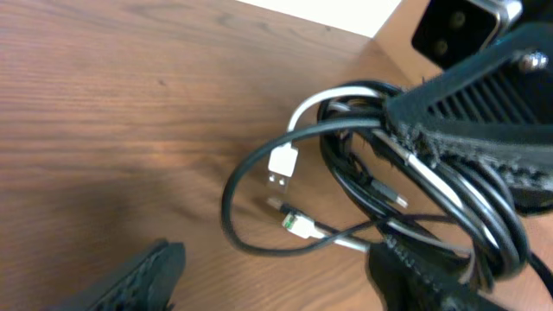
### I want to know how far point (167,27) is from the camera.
15.1 in

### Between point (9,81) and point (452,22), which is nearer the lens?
Point (452,22)

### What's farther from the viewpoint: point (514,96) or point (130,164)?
Point (130,164)

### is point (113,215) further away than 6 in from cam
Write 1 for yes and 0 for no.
1

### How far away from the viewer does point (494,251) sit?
4.1 in

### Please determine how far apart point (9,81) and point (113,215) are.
5.8 in

